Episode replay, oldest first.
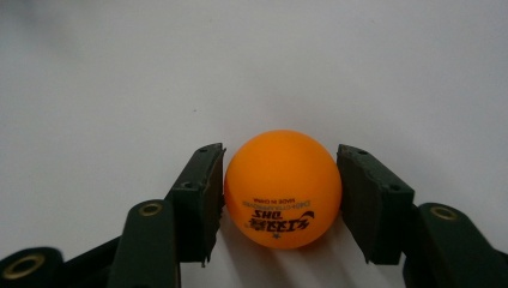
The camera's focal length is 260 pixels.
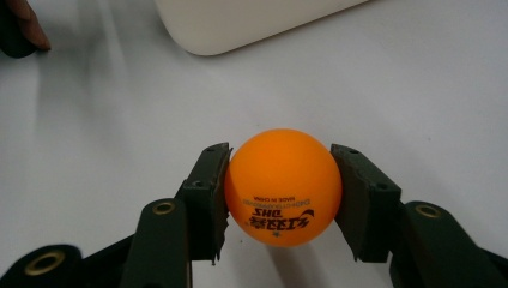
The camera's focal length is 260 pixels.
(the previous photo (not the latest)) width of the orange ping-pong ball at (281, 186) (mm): 33
